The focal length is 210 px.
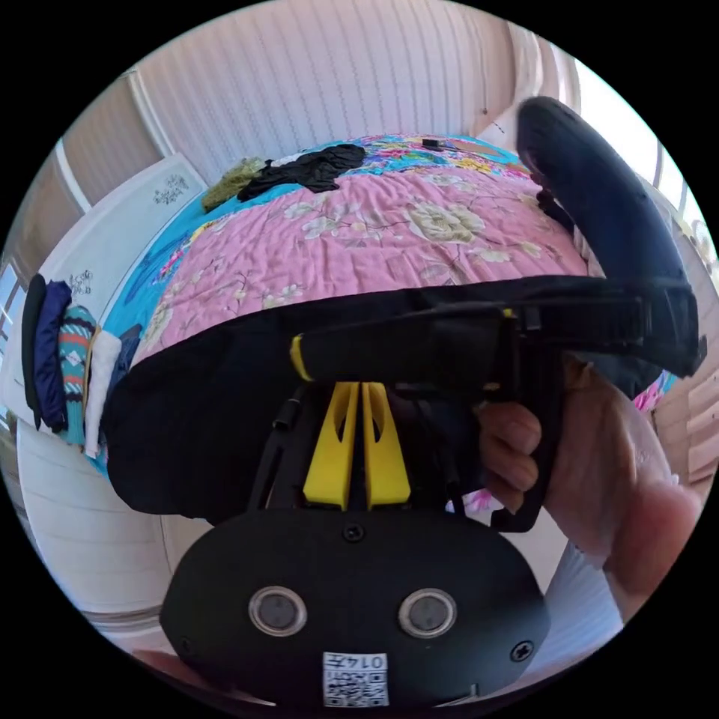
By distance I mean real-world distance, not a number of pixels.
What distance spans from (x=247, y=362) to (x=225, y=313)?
0.19 meters

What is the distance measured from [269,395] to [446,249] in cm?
47.8

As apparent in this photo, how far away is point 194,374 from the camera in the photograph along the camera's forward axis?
31.7 centimetres

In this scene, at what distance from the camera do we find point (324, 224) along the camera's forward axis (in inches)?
21.11

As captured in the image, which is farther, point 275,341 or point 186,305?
point 186,305

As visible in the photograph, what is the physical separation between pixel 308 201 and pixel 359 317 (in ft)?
2.10

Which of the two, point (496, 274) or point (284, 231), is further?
point (284, 231)

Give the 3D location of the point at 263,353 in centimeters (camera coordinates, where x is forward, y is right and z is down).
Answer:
(32.5, -16.7, -2.0)

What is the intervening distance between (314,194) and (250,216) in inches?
11.11

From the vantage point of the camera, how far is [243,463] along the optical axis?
26.4 centimetres

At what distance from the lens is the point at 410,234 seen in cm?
47.9

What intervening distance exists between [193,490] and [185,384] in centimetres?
19.4

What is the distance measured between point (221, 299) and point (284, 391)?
0.34 meters

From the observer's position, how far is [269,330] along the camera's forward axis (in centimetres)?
34.3

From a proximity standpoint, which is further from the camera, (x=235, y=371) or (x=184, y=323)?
(x=184, y=323)

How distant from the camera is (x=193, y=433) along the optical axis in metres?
0.28

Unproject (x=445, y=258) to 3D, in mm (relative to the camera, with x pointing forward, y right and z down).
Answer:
(412, 180, -238)

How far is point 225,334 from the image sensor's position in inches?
13.18

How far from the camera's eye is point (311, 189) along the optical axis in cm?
69.5

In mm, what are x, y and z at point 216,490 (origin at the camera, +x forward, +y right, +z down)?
(252, -238, 201)

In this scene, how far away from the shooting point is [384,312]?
34.2 centimetres
